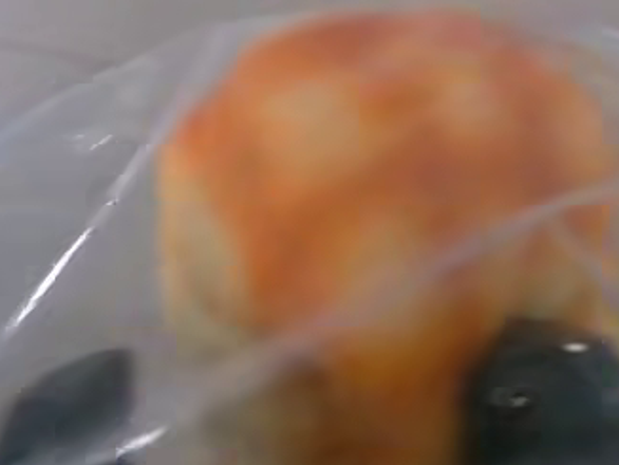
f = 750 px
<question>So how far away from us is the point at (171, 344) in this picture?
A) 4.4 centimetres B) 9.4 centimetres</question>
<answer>B</answer>
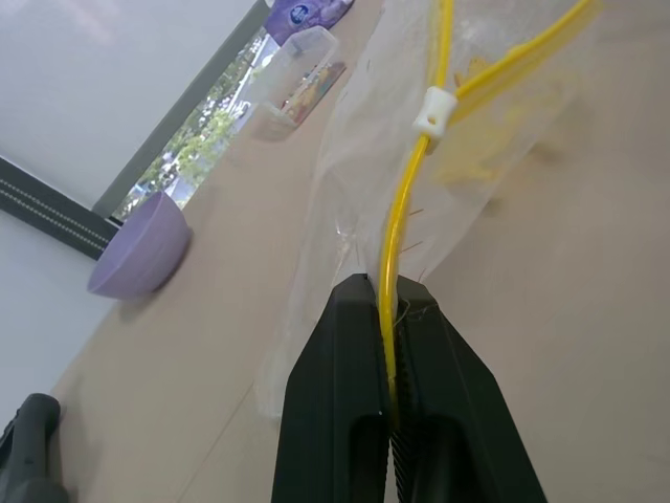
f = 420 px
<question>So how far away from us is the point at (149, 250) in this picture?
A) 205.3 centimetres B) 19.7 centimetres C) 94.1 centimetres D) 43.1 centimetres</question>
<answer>D</answer>
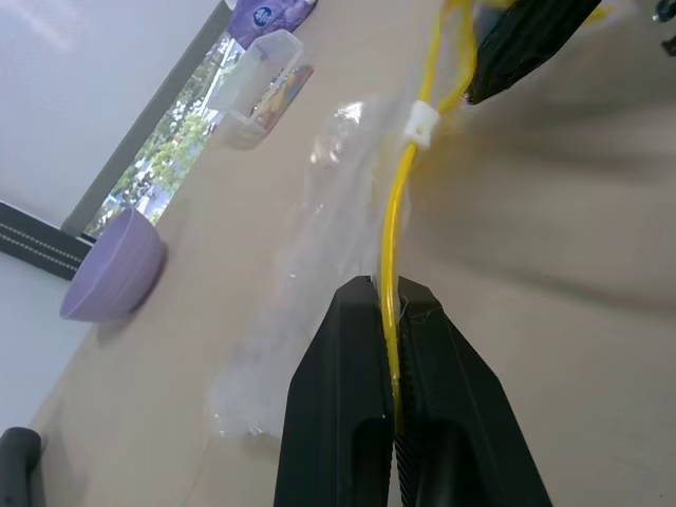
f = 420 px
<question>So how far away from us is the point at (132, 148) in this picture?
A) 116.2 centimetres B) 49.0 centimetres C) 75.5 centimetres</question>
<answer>C</answer>
